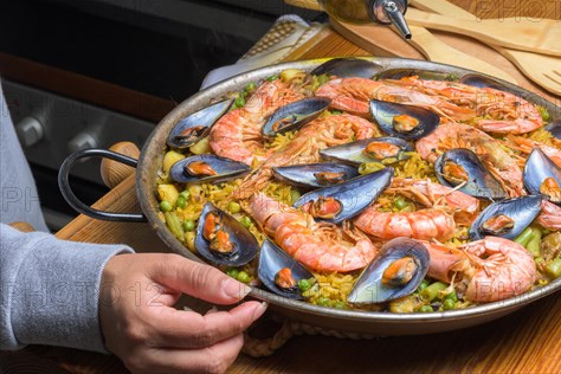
Looking at the wooden spatula at pixel (492, 28) and the cooked shrimp at pixel (379, 90), what sits nearer the lens is the cooked shrimp.
The maximum extent of the open mussel shell at pixel (345, 197) is roughly 7.0 centimetres.
